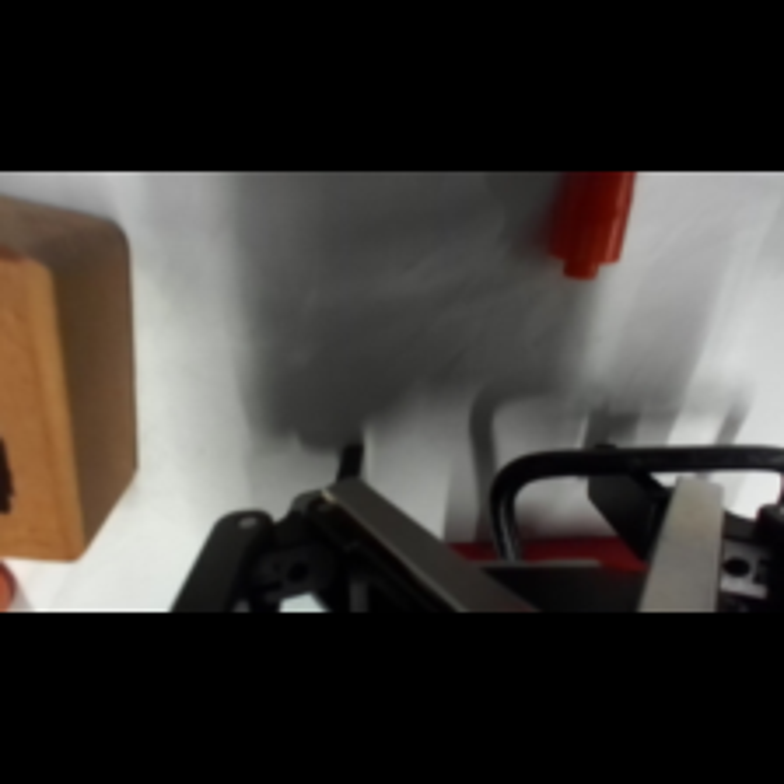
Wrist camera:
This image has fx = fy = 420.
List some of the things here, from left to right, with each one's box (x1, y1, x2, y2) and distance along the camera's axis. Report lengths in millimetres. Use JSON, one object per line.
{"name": "brown wooden block", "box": [0, 200, 136, 560], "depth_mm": 103}
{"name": "red plastic object", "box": [452, 539, 648, 574], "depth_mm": 174}
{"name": "red plastic object", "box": [550, 172, 637, 280], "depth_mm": 107}

